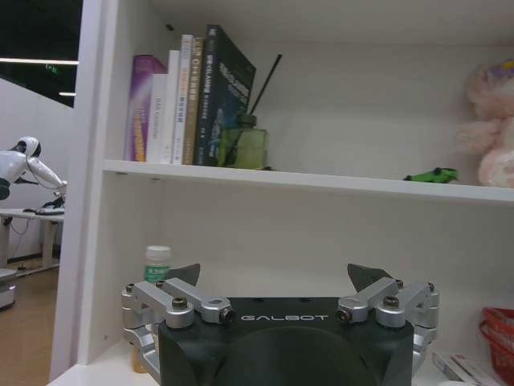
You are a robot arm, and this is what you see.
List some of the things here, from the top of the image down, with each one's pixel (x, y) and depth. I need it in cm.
- white book: [187, 40], 56.2 cm
- purple book: [144, 66], 57.9 cm
- dark blue book: [228, 75], 61.6 cm
- brown book: [194, 81], 55.9 cm
- pink plush toy: [491, 92], 59.8 cm
- white book: [170, 104], 56.5 cm
- white book: [157, 109], 57.4 cm
- green glass bottle: [245, 146], 60.8 cm
- green toy car: [438, 175], 49.1 cm
- plastic bottle: [157, 258], 52.9 cm

